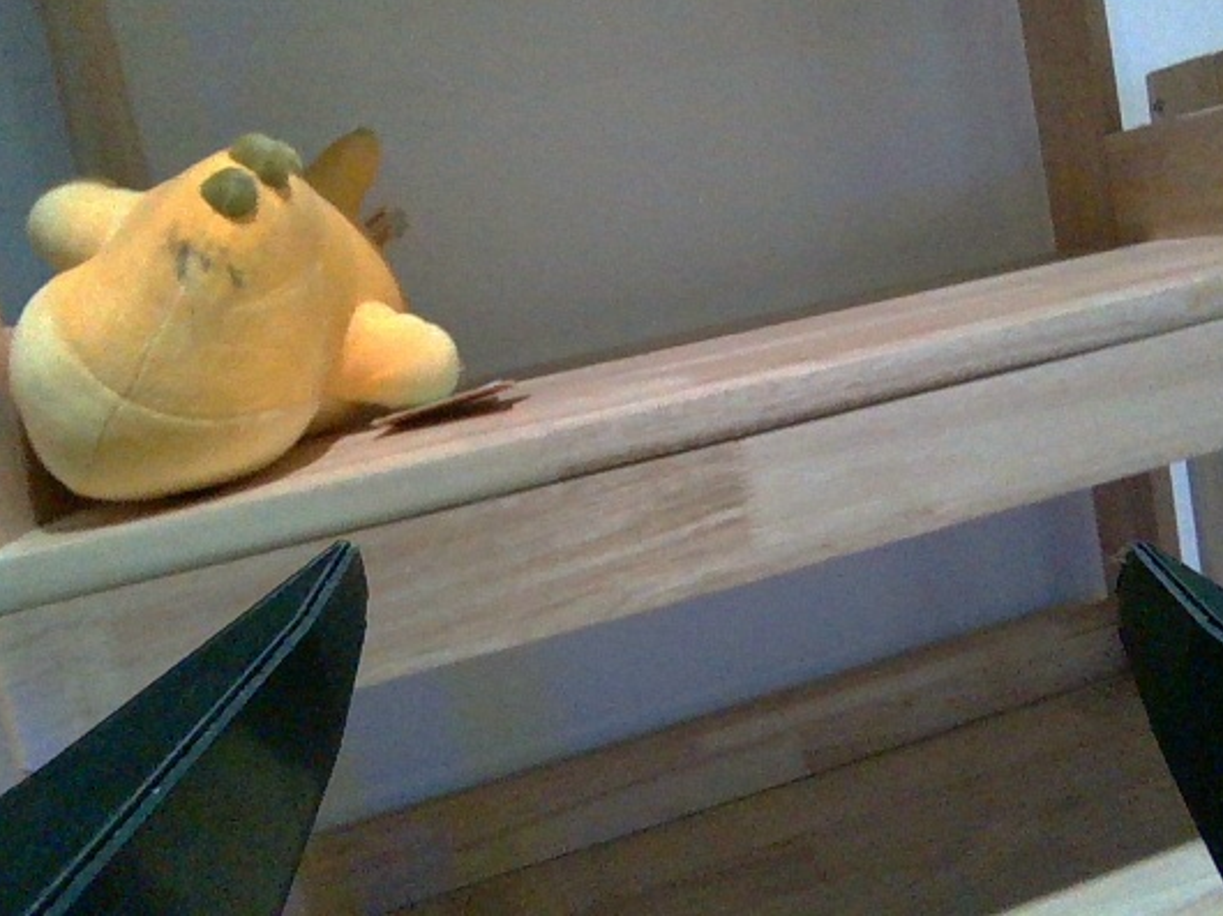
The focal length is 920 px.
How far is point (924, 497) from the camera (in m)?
0.32
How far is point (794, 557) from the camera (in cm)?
31.3
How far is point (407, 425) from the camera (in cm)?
33.8
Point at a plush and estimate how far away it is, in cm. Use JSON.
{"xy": [222, 317], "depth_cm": 28.6}
